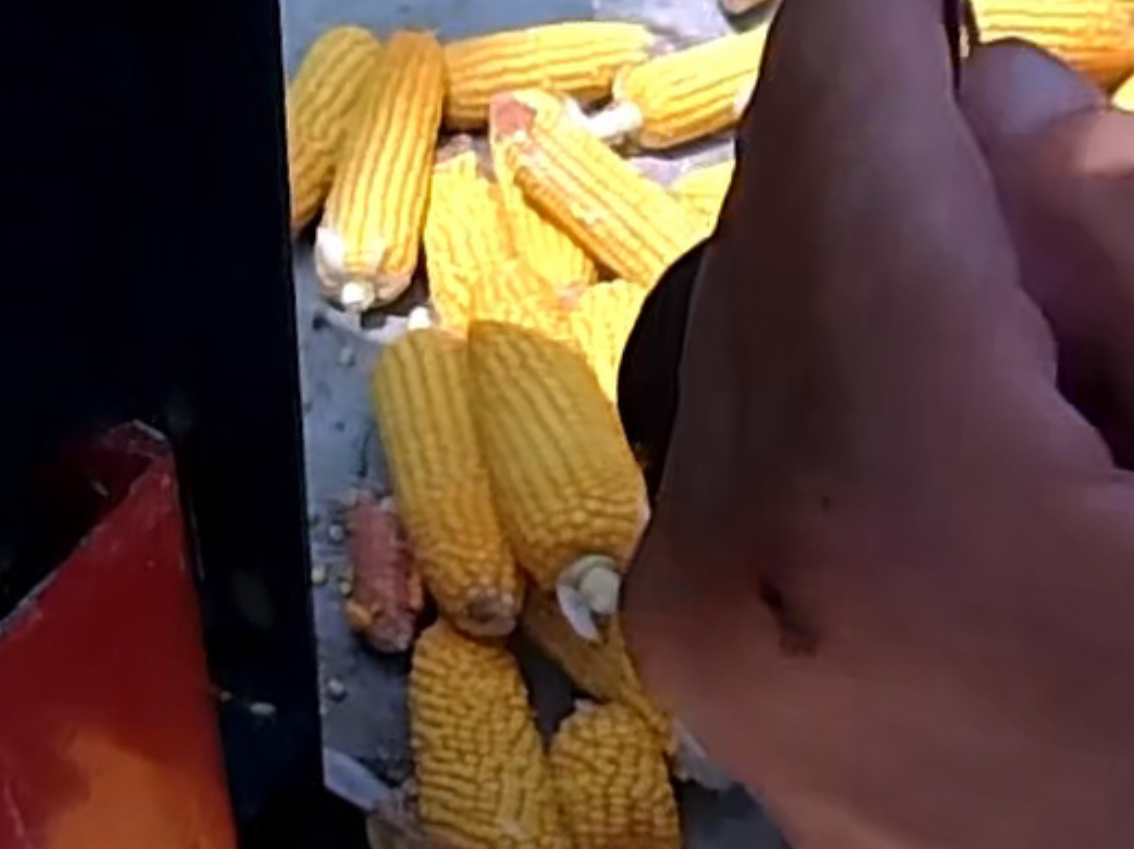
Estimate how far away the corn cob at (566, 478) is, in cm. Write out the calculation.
Edges: (495, 320), (595, 636)
Real size ~ 15.0 cm
Size in the image = sqrt((595 - 495)**2 + (636 - 320)**2) = 331 px
Focal length ~ 1440 px
Distance = focal length * real size / size in the image = 1440 * 15.0 / 331 = 65.3 cm
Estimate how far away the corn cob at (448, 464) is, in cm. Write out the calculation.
Edges: (411, 327), (493, 641)
Real size ~ 15.7 cm
Size in the image = sqrt((493 - 411)**2 + (641 - 327)**2) = 325 px
Distance = focal length * real size / size in the image = 1440 * 15.7 / 325 = 69.6 cm
